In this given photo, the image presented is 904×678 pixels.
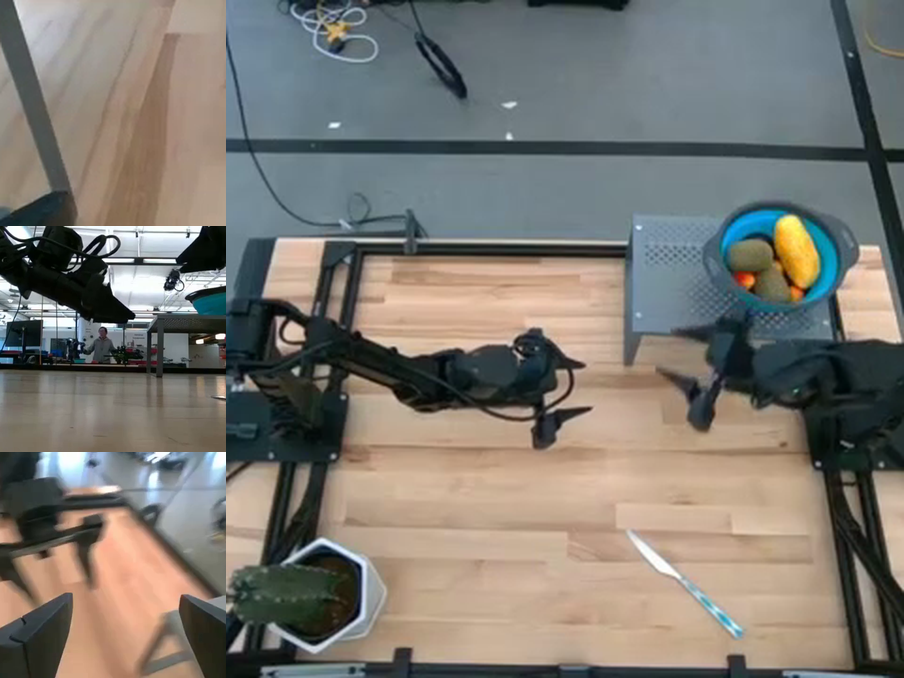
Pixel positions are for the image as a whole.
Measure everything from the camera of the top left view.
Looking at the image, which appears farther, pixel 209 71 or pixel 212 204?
pixel 209 71

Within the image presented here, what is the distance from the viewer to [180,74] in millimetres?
360

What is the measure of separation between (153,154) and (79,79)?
4.32 inches

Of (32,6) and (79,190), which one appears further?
(32,6)

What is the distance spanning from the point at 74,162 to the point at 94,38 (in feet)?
0.509

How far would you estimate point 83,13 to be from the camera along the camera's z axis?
0.463 m

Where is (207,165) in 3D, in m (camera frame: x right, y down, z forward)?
(0.058, 0.032, 0.281)

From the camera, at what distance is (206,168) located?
0.279m

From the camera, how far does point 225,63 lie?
0.362 metres

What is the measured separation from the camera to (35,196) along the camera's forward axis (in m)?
0.287

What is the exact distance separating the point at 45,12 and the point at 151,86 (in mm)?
174

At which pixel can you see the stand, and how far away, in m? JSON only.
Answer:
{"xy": [21, 58], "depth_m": 0.196}

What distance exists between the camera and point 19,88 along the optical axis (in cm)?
19.8

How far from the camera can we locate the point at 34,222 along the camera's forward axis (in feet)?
0.290

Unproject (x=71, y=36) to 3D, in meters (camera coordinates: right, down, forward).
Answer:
(-0.035, -0.068, 0.434)

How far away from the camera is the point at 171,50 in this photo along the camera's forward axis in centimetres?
38.9

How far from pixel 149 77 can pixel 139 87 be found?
0.014 metres
